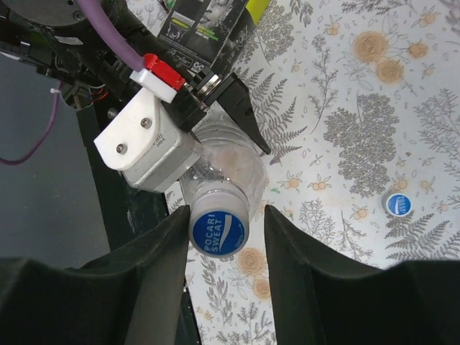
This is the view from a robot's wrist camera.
To separate the blue-white cap near (x=398, y=204) from the gripper, is it good advice to move the blue-white cap near (x=398, y=204) toward the camera image's left?
No.
Which sideways nudge to the blue-white cap near (x=398, y=204) is the risky one with the bottle near (x=223, y=187) nearby, left or right from the camera's view?
Left.
Suppose a lens blur is added that grows stronger with distance from the camera. Which of the bottle near (x=223, y=187) or the blue-white cap near (x=398, y=204) would be more blurred?
The blue-white cap.
